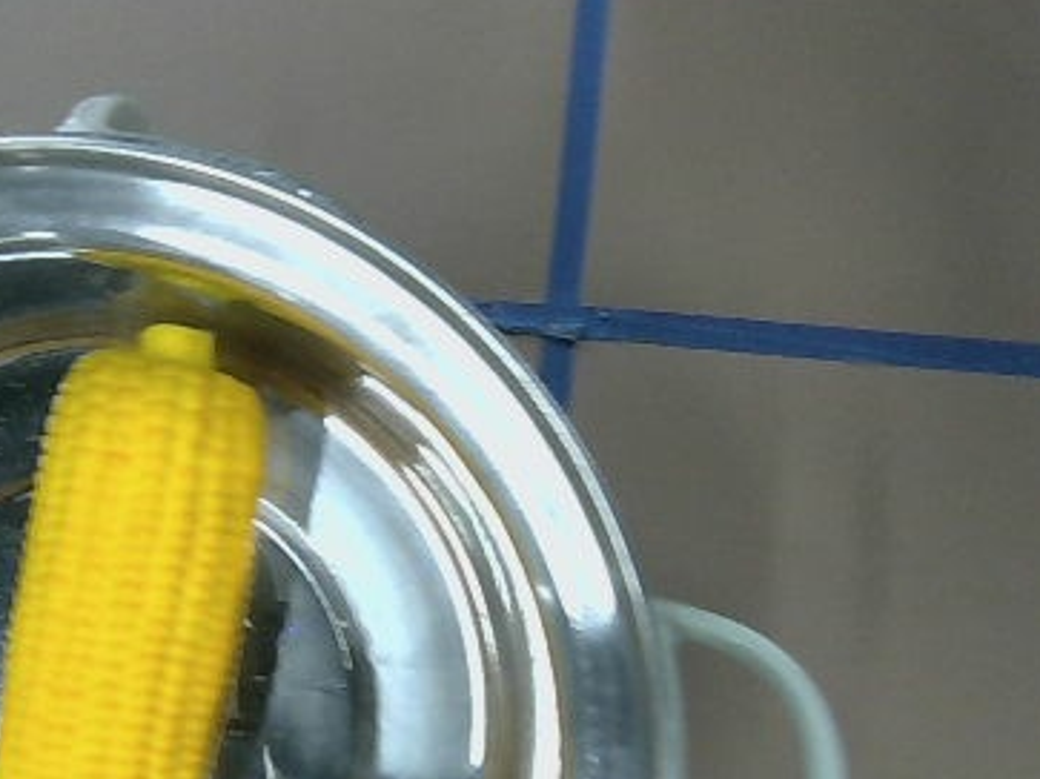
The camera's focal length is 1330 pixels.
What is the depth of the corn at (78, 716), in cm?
27.8
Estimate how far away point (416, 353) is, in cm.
25.6
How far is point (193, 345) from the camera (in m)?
0.285
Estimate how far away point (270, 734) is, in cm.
34.2
